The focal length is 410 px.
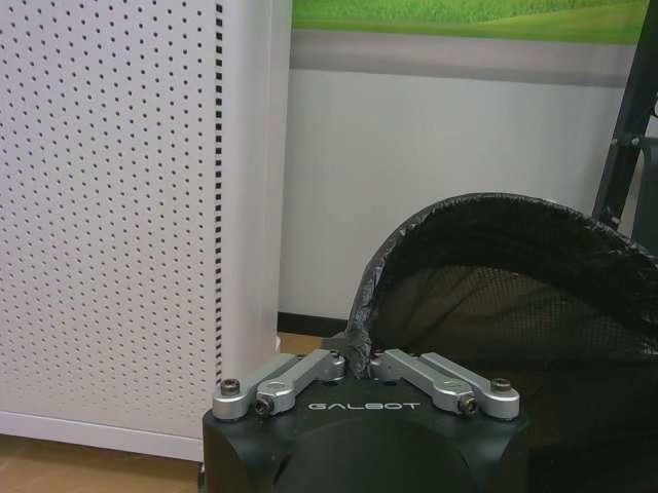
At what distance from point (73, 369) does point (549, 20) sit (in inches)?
43.77

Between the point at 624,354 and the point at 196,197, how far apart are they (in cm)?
44.2

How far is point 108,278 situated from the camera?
0.54 meters

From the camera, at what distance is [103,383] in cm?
58.6

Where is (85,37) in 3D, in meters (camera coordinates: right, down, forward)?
(-0.281, -0.247, 0.455)

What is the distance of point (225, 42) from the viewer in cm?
44.7

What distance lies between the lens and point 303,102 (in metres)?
0.96

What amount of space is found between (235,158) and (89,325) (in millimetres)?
316

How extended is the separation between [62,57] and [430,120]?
2.395ft

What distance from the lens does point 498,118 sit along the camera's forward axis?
3.036 feet

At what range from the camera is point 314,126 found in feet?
3.20

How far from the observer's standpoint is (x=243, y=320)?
56.7 centimetres

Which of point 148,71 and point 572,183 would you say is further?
point 572,183

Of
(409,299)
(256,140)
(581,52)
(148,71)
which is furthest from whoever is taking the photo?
(581,52)

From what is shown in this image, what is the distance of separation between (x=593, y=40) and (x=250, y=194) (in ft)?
2.74

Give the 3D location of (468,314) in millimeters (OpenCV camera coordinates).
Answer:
(90, 41, 268)

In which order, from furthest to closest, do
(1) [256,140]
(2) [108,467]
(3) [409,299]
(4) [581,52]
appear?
(4) [581,52]
(2) [108,467]
(1) [256,140]
(3) [409,299]

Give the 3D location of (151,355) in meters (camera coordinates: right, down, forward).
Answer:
(-0.253, 0.143, 0.564)

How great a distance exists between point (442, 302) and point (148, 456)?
0.65 meters

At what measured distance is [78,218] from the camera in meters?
0.51

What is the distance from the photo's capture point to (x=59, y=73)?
0.46m

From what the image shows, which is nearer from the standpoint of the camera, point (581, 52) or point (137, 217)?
point (137, 217)

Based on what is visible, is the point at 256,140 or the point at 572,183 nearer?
the point at 256,140
